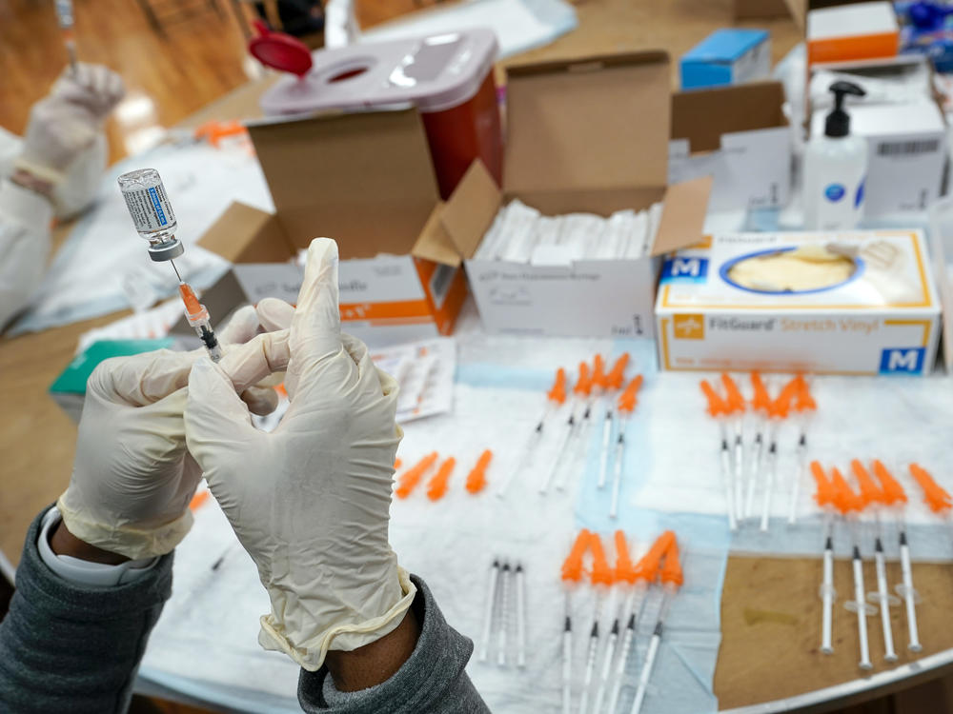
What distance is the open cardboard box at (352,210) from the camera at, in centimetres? 98.8 centimetres
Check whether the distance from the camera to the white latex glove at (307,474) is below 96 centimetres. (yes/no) Yes
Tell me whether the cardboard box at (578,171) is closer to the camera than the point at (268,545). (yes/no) No
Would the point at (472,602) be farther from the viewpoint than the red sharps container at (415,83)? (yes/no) No
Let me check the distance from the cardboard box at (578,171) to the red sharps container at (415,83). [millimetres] 165 millimetres
